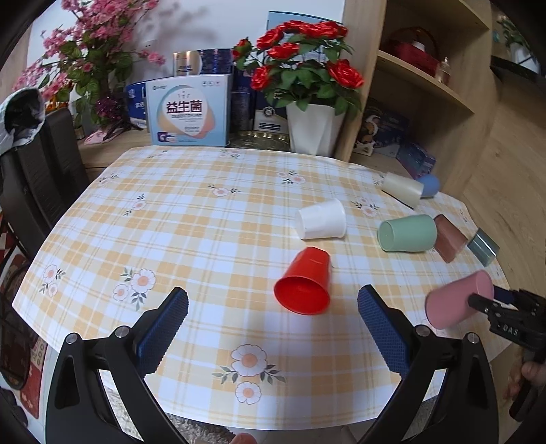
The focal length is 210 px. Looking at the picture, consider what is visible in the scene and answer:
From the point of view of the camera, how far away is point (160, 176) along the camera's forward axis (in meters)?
0.426

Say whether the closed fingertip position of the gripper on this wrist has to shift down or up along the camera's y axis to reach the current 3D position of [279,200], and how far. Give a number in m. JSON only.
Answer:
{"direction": "up", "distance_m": 0.086}

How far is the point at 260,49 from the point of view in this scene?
0.365m

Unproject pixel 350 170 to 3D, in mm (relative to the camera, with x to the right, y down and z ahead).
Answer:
(212, -151, 524)

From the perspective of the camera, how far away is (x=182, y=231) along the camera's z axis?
316 mm

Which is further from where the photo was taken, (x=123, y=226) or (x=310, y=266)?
(x=123, y=226)

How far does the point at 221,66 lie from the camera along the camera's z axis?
0.527 m

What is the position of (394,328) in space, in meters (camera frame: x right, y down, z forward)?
(0.052, 0.043, 0.070)

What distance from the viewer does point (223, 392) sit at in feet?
0.533

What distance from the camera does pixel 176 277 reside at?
0.255 m

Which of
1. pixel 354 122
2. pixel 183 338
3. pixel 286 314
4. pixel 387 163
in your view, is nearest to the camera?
pixel 183 338

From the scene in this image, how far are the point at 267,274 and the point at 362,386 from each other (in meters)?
0.195

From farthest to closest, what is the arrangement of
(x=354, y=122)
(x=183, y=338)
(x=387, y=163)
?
(x=387, y=163) → (x=354, y=122) → (x=183, y=338)

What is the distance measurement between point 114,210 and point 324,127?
526 millimetres

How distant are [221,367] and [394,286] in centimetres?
27.4

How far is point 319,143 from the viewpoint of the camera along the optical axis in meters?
0.535

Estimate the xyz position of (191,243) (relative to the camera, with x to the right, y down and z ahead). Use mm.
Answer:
(-122, 26, 301)

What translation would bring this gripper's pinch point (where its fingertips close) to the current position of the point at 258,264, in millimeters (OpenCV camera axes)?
(-18, 18, 159)

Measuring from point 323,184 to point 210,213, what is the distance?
0.265 metres

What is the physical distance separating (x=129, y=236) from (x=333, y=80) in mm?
500

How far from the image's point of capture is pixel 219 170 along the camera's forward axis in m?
0.461

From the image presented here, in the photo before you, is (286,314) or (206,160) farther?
(206,160)

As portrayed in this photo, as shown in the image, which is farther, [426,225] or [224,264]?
[426,225]

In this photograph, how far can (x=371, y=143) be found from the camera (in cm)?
70.1

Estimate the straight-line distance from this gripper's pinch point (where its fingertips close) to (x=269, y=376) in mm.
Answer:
135

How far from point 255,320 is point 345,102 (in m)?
0.458

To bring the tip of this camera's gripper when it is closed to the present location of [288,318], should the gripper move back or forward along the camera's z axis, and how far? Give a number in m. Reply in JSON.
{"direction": "forward", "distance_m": 0.107}
